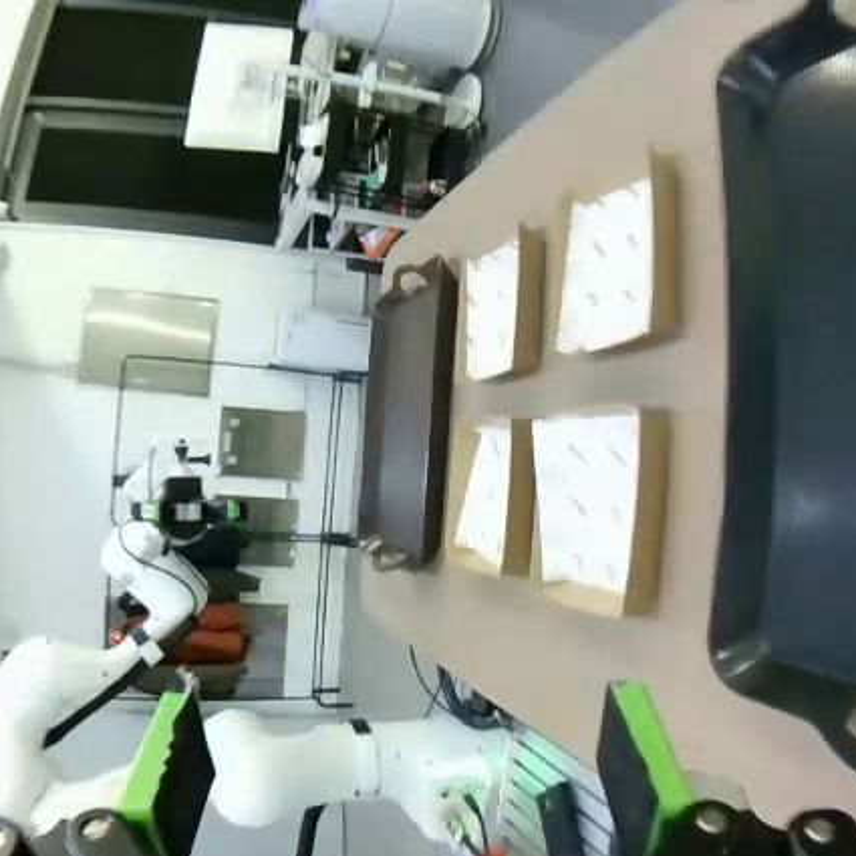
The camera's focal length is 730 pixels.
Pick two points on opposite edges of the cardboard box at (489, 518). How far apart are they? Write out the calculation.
Physical size ≈ 15.2 cm
Endpoints: (489, 419), (489, 575)
Size in pixels = 575 - 419 = 156 px
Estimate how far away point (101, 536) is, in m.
4.174
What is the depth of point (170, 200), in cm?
421.6
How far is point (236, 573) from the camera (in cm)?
428.4
